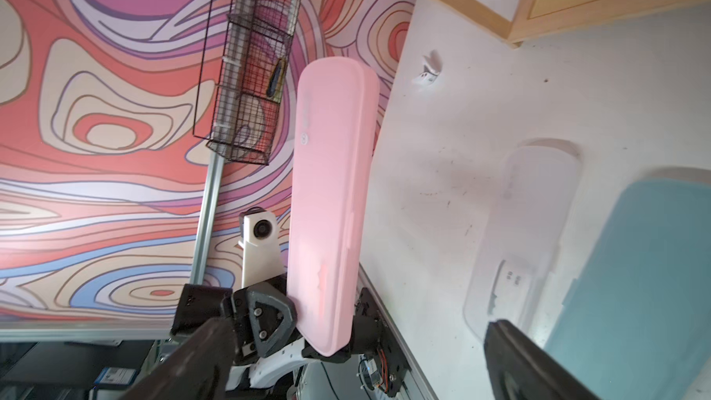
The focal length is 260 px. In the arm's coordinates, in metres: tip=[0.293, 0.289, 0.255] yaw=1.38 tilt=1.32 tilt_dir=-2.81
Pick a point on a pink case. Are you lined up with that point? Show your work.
Pink case: at (338, 86)
Going straight down, the gripper lands at: (654, 347)
Gap right in the image: about -0.024 m
Gap up in the image: about 0.143 m
Image right, in the arm's axes = (cos(yaw), sin(yaw)) = (cos(1.38), sin(1.38)) = (0.190, 0.982)
Image up, in the arm's axes = (-sin(yaw), cos(yaw)) = (-0.982, 0.190)
Move = gap right * image right + gap up * image up = -0.024 * (0.190, 0.982) + 0.143 * (-0.982, 0.190) = (-0.145, 0.004) m
New position = tip + move = (0.293, 0.289) + (-0.145, 0.004) = (0.148, 0.293) m
Distance to move = sqrt((-0.145)^2 + 0.004^2) = 0.145 m
Lined up (within 0.02 m)? 0.145 >= 0.02, so no
